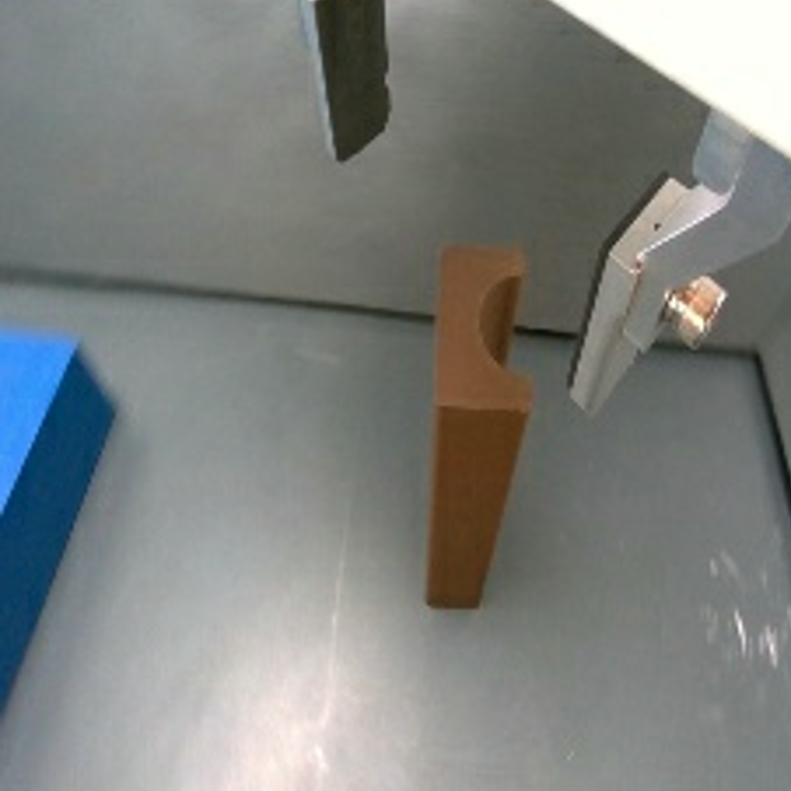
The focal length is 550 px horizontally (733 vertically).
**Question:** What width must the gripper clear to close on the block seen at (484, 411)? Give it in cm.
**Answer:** ~2.6 cm

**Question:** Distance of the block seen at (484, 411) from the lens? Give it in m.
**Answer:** ~0.159 m

